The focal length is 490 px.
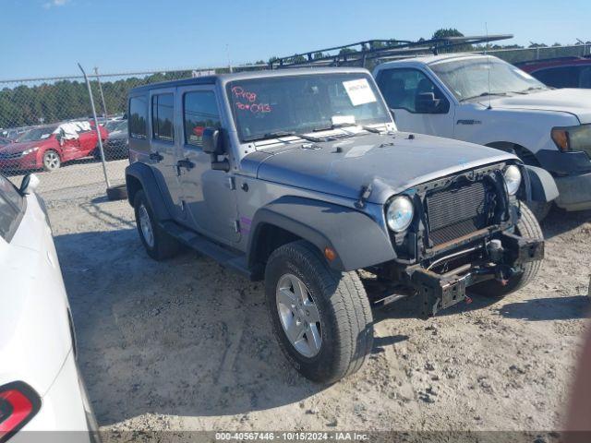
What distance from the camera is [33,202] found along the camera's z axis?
4.34 m

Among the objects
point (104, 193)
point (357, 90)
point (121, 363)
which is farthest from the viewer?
point (104, 193)

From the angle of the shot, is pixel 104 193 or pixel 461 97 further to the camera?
pixel 104 193

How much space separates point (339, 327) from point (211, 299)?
6.97 ft

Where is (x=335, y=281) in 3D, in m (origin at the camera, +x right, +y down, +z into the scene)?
(0.25, 0.37, 2.98)

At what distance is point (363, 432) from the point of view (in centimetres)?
283

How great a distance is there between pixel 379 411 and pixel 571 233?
3.83m

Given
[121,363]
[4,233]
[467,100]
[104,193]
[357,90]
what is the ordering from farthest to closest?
1. [104,193]
2. [467,100]
3. [357,90]
4. [121,363]
5. [4,233]

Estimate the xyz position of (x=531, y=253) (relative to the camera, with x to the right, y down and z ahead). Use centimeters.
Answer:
(162, 22, 334)

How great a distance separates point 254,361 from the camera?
3.65 m

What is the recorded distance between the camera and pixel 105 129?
16406mm

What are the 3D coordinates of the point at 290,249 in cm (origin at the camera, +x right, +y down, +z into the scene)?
(-3, 18, 318)

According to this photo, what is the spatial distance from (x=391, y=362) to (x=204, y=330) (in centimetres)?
162

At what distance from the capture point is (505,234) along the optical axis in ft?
11.4

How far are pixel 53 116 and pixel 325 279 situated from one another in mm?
18684

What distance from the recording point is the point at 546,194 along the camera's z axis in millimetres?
3799

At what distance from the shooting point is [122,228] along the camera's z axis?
7598 millimetres

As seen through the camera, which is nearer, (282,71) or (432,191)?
(432,191)

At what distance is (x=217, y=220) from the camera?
4492 mm

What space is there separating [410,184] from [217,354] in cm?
199

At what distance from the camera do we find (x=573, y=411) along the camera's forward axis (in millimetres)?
1222

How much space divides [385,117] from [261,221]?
1.93m

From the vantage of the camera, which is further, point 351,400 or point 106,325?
point 106,325
